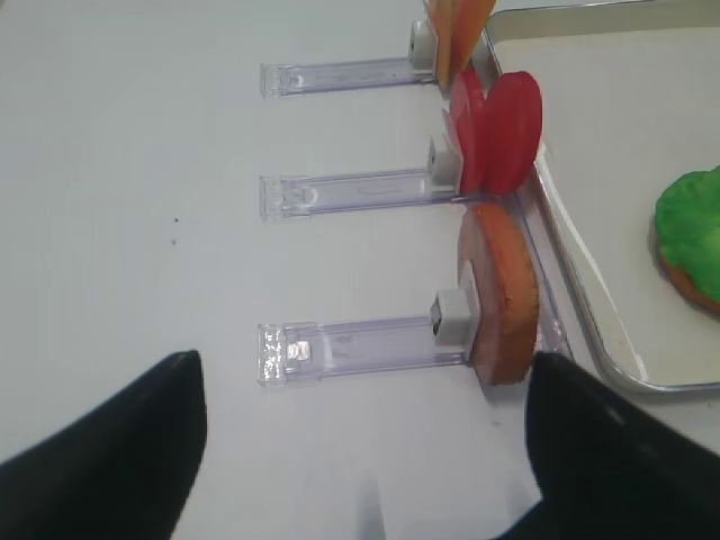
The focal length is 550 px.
The distance from the camera to the point at (655, 347) is 0.311 metres.
Between the point at (498, 262) and the point at (372, 477), the greater distance from the camera belongs to the point at (372, 477).
The point at (600, 286) is at a depth of 0.335 metres.
As the crow flies, the point at (655, 347) to the point at (370, 115) is 0.260 metres.
Comparing how far the point at (370, 115) and the point at (528, 226) are from the camera, the farther is the point at (370, 115).
The point at (574, 80) is at a depth of 0.441 metres.
